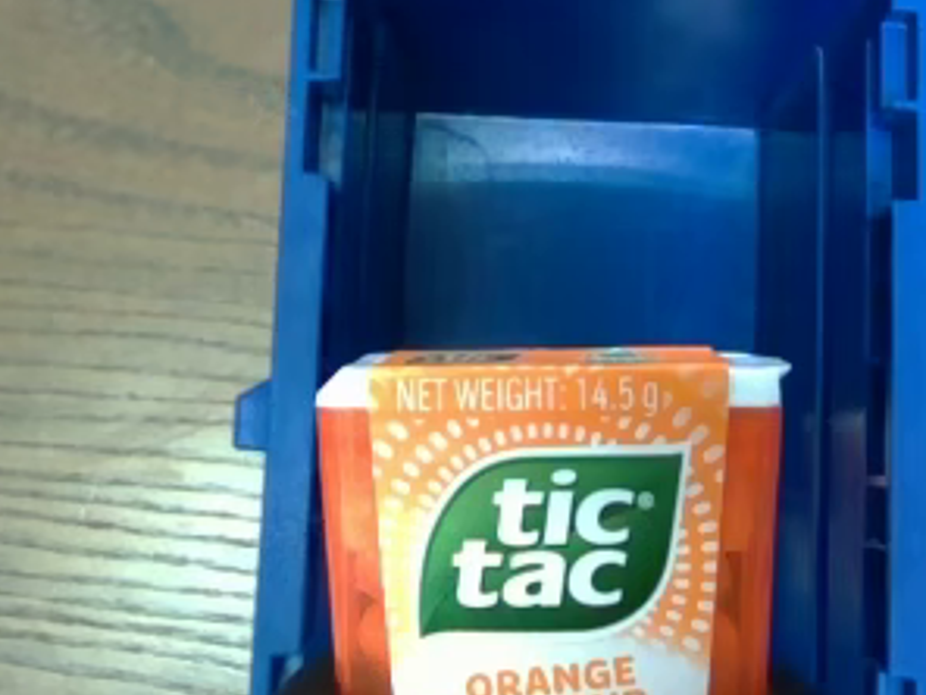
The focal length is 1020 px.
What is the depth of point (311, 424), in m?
0.145
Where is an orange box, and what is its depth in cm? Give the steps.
Position in the image: (549, 480)
Endpoints: (336, 627), (768, 627)
Size in the image = 768 - 336 = 432 px
Actual size ≈ 3.5 cm
Depth = focal length · actual size / size in the image = 1020 · 3.5 / 432 = 8.3 cm
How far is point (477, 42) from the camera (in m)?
0.191
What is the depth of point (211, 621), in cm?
22.2
